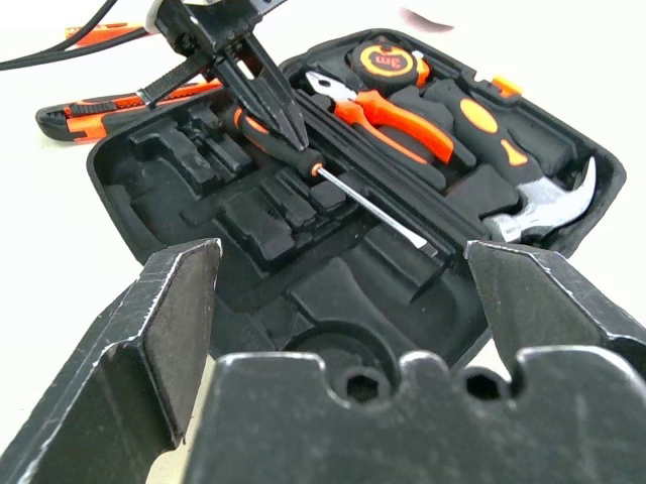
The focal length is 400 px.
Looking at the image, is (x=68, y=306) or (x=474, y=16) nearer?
(x=68, y=306)

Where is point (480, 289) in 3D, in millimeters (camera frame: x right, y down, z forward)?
(40, 12, 97)

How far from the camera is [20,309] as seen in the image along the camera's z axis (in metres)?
0.21

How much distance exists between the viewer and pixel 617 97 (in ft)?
1.14

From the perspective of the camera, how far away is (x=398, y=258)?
0.22 metres

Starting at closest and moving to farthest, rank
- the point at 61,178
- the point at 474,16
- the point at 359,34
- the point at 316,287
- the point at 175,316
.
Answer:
the point at 175,316 < the point at 316,287 < the point at 61,178 < the point at 359,34 < the point at 474,16

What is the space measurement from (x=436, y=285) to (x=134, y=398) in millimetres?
184

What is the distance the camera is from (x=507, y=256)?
0.273 ft

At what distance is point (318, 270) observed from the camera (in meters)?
0.21

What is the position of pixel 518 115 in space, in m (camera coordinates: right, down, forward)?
(0.150, -0.093, 0.297)

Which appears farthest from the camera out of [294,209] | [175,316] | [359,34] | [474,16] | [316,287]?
[474,16]

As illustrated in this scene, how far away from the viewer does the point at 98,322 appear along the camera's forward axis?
61mm

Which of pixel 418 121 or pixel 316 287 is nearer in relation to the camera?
pixel 316 287

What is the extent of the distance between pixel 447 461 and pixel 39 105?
383 mm

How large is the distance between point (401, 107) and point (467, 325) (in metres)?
0.17

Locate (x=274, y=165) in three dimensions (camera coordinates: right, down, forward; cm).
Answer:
(-3.0, -5.1, 27.4)

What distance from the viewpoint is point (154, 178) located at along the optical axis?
0.865ft

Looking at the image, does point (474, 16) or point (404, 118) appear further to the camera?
point (474, 16)

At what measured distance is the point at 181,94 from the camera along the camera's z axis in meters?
0.31

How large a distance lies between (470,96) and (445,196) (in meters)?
0.11

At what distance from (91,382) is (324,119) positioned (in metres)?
0.25

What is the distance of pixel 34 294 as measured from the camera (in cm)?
22.0

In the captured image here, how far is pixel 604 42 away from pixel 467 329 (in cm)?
38.5
